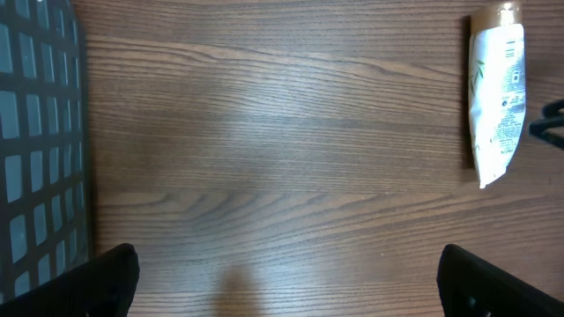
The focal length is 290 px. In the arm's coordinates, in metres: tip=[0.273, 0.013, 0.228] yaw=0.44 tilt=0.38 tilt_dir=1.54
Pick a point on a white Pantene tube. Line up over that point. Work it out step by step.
White Pantene tube: pixel (496, 71)
Going straight down, the gripper lands at: (245, 163)
Gap right in the picture ≈ 0.284 m
Gap up in the picture ≈ 0.108 m
Picture right, in the arm's axes = (cos(yaw), sin(yaw)) = (cos(0.44), sin(0.44)) = (0.905, 0.426)
Picture up, in the arm's axes = (-sin(yaw), cos(yaw)) = (-0.426, 0.905)
Move = gap right × picture right + gap up × picture up = 0.284 × (0.905, 0.426) + 0.108 × (-0.426, 0.905) = (0.211, 0.219) m
New position = tip + move = (0.273, 0.013) + (0.211, 0.219) = (0.484, 0.232) m
Distance to move = √(0.211² + 0.219²) = 0.304 m
Lined up to begin with (within 0.02 m)? 0.304 ≥ 0.02, so no
